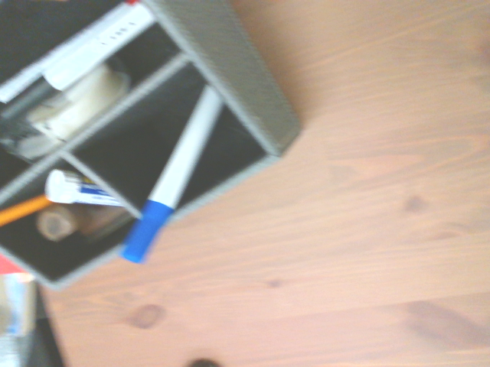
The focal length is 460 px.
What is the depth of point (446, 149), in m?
0.30
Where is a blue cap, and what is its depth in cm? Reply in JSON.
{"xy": [157, 213], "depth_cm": 24.8}
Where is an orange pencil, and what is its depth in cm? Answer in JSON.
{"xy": [38, 202], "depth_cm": 29.4}
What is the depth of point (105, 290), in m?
0.39
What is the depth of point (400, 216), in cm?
31.8
